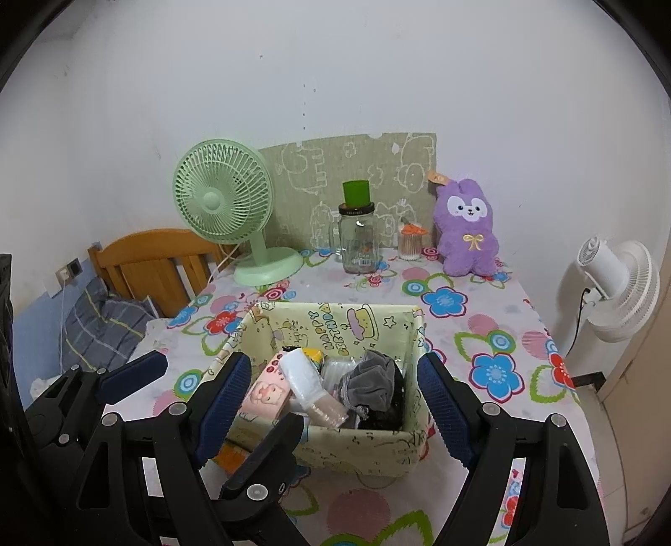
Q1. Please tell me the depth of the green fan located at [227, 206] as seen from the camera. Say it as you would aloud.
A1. forty-two centimetres

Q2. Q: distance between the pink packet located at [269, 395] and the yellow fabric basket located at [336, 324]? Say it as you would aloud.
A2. eleven centimetres

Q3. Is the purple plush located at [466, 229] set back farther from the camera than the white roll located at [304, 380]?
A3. yes

